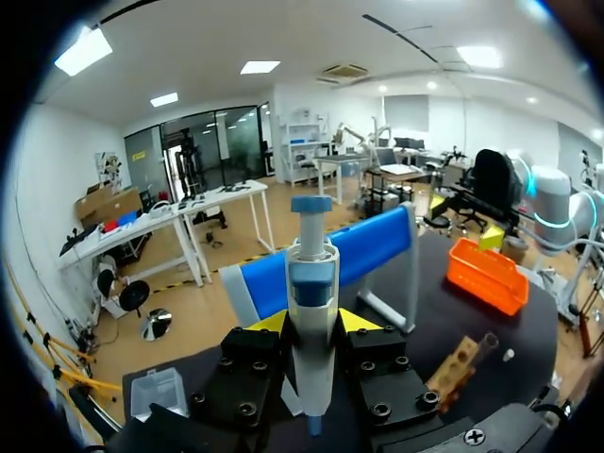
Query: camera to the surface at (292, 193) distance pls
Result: 3938 millimeters
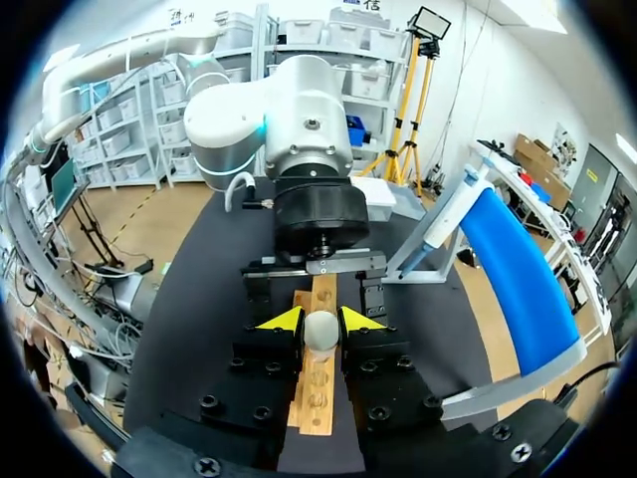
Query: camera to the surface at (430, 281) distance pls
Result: 413 millimeters
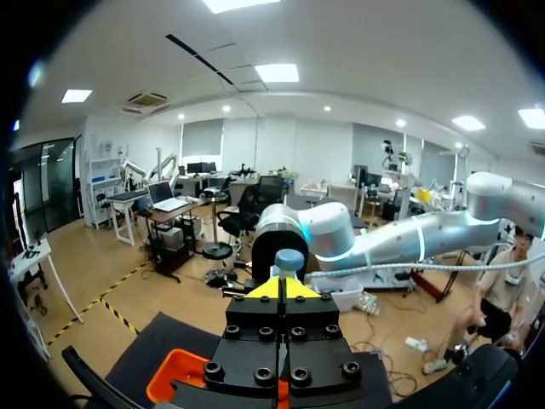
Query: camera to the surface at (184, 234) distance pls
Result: 2221 millimeters
